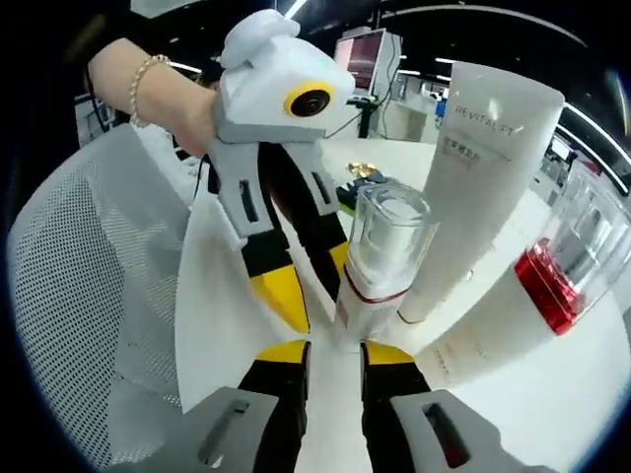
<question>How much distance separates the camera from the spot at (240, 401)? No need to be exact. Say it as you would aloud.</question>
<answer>five centimetres</answer>
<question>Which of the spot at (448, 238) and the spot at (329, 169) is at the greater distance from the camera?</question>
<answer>the spot at (329, 169)</answer>
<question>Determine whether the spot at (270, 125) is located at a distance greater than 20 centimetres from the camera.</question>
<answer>nope</answer>
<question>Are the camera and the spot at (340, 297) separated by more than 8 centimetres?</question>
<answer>yep</answer>
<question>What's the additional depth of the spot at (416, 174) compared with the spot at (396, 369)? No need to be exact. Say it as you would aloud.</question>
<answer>thirty-two centimetres</answer>
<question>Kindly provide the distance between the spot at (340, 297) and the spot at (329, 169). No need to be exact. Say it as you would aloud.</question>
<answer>thirty-one centimetres</answer>
